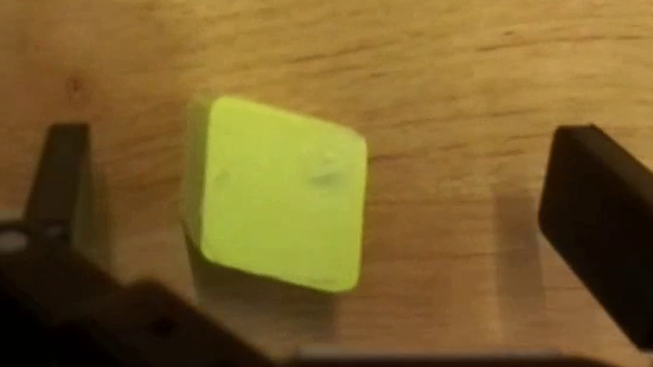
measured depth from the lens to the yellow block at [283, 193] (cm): 17.3
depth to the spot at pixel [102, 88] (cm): 18.5
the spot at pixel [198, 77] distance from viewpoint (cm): 18.9
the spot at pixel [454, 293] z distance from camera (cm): 20.9
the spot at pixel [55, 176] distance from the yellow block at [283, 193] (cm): 5.4
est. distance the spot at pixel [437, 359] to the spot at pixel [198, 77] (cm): 10.5
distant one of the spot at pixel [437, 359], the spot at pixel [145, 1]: spot at pixel [145, 1]
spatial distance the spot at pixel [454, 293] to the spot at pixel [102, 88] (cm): 9.2
